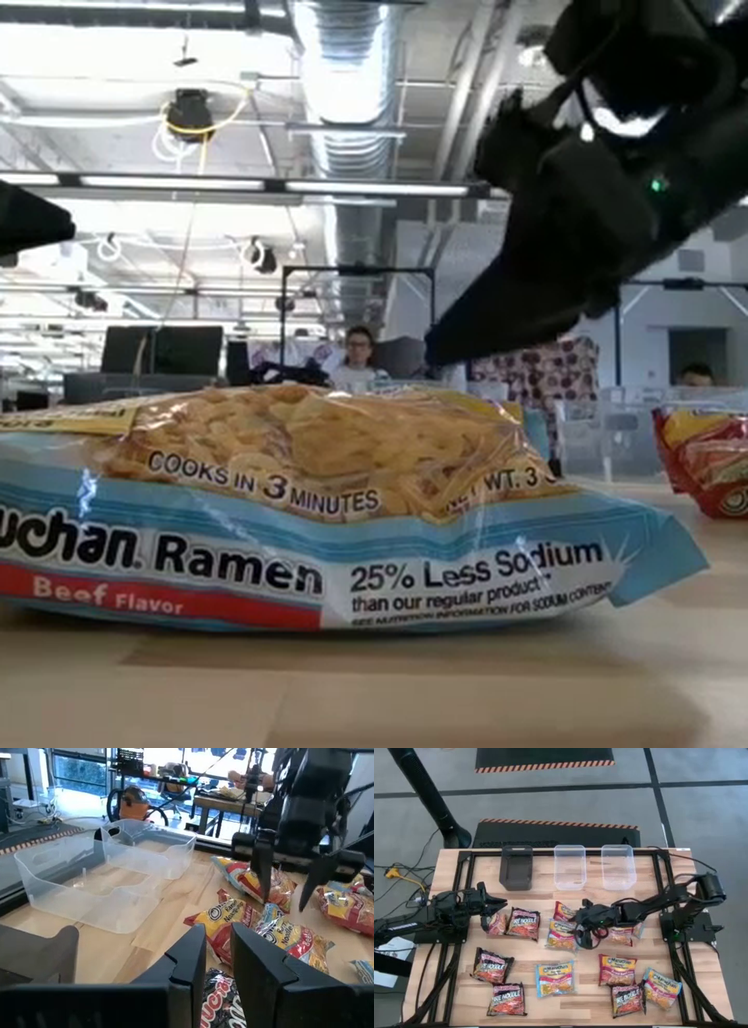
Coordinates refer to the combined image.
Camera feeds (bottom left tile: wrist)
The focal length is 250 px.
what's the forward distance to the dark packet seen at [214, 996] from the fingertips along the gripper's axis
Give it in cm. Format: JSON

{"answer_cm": 7.6}

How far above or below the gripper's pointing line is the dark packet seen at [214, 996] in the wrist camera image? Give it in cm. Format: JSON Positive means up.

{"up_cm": -10.5}

